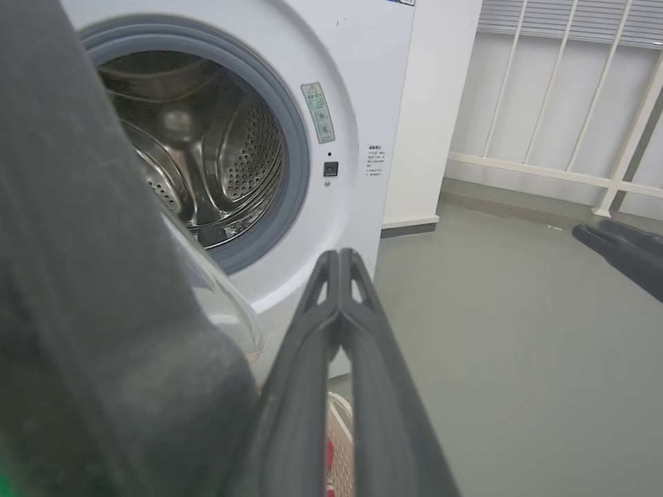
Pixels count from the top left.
- camera proximity the surface at x=446, y=278 vs the surface at x=540, y=193: surface at x=446, y=278
- lens-to-surface at x=272, y=40 distance (metres): 0.402
- farther one between the surface at x=215, y=134 and the surface at x=555, y=25: surface at x=555, y=25
- more distant: the surface at x=253, y=83 or the surface at x=442, y=139: surface at x=442, y=139
- point-to-point distance the surface at x=446, y=278–the surface at x=442, y=139 (metres): 0.532
- distance between the surface at x=215, y=134 and the surface at x=555, y=25 (metres): 1.499
